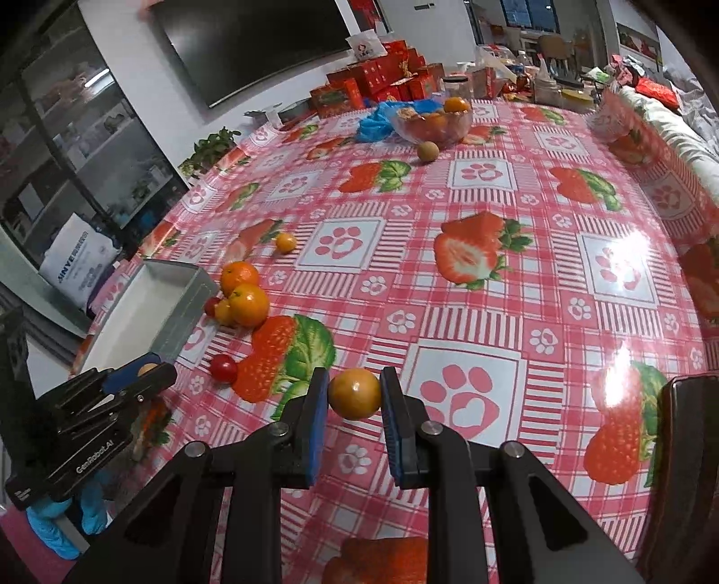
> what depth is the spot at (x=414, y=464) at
6.2 centimetres.
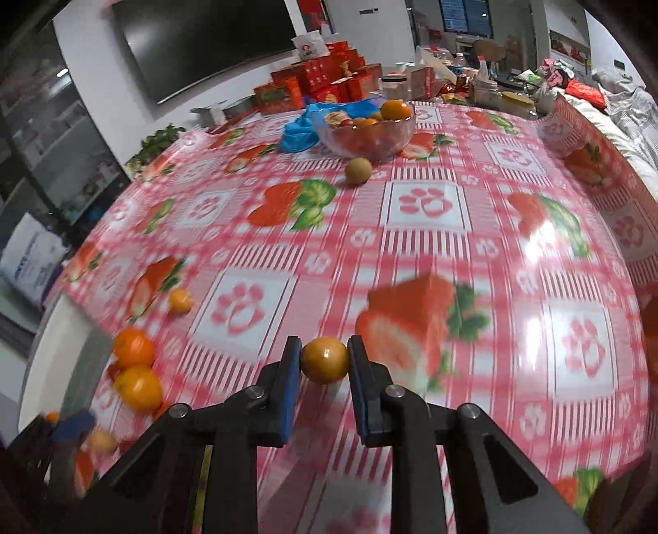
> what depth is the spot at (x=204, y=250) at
23.6 centimetres.
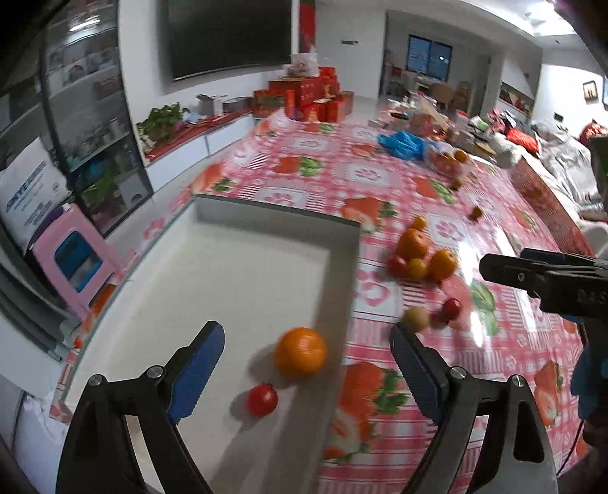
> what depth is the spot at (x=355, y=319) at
20.9 centimetres.
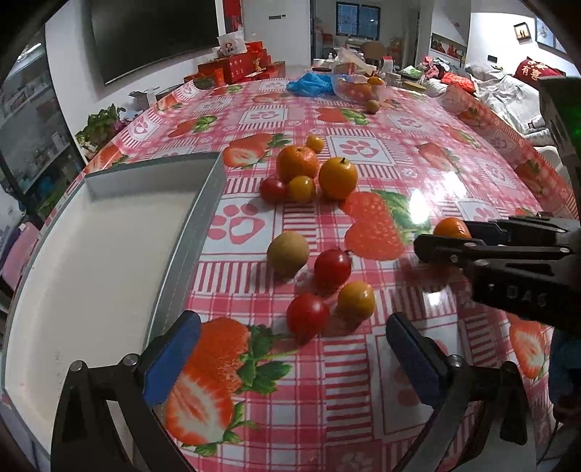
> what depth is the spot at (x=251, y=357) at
11.7 centimetres.
